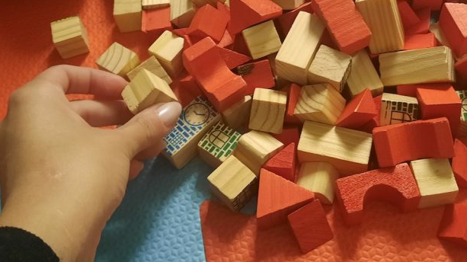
the red wooden block @ (379, 189) distance from lens - 0.45m
the natural wood block @ (417, 67) distance from lens - 0.47m
point (174, 183) distance from lens - 0.48m
point (286, 253) distance from lens - 0.44m
point (78, 230) distance from lens - 0.37m
point (430, 145) distance from lens - 0.45m
dist the natural wood block @ (417, 67) to the red wooden block @ (379, 189) - 0.08m
spatial distance point (78, 230) to point (286, 253) - 0.13m
